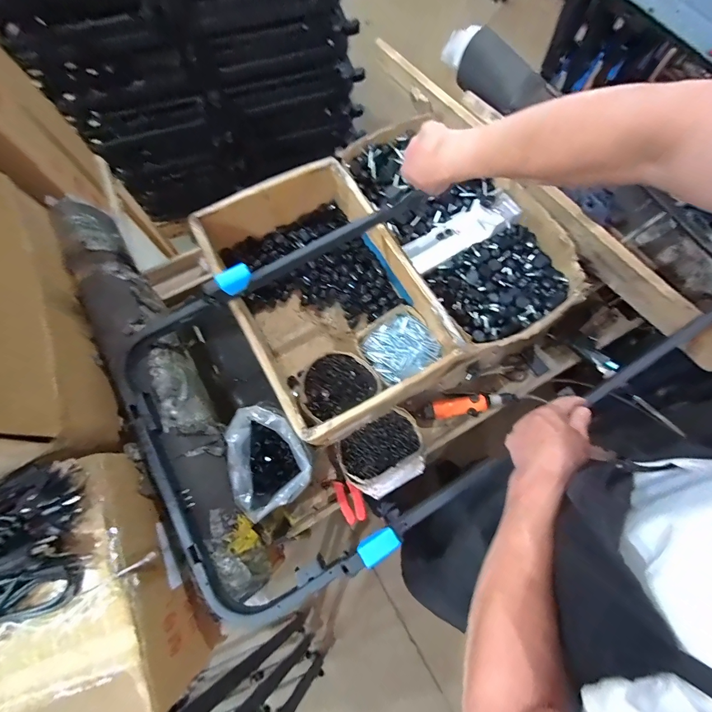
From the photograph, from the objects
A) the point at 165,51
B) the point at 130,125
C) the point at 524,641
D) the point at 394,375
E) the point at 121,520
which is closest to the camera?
the point at 524,641

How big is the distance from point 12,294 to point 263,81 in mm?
1069

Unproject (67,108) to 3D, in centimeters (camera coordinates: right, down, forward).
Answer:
(-96.5, -82.6, 112.7)

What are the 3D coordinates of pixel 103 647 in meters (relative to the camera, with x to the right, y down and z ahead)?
(-0.313, 0.361, 0.417)

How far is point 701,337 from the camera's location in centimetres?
62.7

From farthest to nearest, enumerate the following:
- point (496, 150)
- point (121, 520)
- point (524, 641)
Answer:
point (121, 520), point (496, 150), point (524, 641)

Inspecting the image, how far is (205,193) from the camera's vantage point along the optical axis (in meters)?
1.444

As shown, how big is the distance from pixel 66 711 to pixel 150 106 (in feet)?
4.938

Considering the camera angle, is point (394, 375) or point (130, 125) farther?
point (130, 125)

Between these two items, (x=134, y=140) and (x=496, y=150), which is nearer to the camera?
(x=496, y=150)

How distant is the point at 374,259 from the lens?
79.7 cm

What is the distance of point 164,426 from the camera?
0.553 m

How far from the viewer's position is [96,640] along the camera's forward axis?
41.7 cm

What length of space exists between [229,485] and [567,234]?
2.741 feet

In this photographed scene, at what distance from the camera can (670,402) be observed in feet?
3.369

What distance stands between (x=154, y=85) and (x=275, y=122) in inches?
15.46

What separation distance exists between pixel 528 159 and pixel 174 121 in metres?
1.318

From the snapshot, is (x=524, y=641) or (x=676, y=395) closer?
(x=524, y=641)

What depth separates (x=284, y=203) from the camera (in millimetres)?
786

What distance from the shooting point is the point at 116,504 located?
470 mm

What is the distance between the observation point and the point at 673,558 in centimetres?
23.4

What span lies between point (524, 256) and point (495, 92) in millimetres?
475

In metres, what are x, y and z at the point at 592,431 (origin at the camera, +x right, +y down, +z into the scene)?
(0.933, 0.299, 1.329)
